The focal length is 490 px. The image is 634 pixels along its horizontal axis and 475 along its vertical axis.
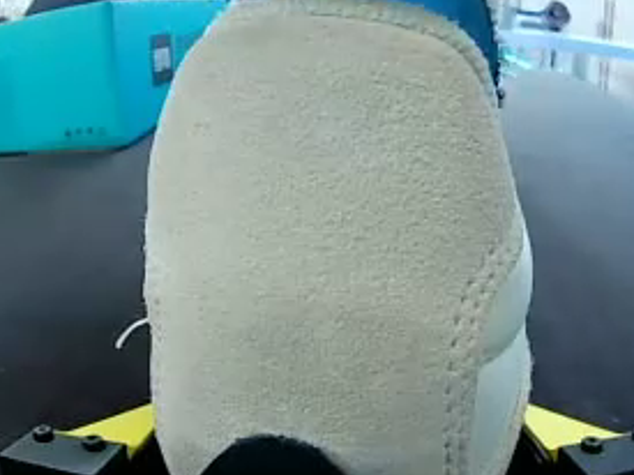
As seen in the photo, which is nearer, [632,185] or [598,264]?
[598,264]

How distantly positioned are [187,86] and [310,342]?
0.04 metres

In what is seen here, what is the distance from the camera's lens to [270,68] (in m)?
0.07

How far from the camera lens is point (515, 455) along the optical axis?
0.09 meters

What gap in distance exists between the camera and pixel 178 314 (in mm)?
71

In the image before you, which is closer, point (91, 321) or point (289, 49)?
point (289, 49)

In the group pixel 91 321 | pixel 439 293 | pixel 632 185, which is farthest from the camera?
pixel 632 185

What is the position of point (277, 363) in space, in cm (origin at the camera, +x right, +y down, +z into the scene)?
(-0.6, 1.7, 6.6)

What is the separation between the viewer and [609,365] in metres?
0.16

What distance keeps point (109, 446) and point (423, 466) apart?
5.5 centimetres

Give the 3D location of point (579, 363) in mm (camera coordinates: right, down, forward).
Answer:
(100, 49, 164)

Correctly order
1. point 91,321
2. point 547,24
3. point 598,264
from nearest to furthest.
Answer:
point 91,321, point 598,264, point 547,24

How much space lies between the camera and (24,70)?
399 mm

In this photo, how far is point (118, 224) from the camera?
0.28 meters

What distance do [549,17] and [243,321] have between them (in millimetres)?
5294

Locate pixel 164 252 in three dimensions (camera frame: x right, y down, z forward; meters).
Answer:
(-0.023, 0.002, 0.072)

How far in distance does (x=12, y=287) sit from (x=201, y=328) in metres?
0.21

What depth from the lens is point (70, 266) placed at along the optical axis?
239 mm

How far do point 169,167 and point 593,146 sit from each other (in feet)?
1.53

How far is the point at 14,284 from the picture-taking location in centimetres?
22.2

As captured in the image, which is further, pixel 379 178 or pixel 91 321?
pixel 91 321

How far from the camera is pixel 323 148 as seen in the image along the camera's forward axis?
0.06 metres

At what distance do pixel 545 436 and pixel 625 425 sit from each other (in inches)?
3.19
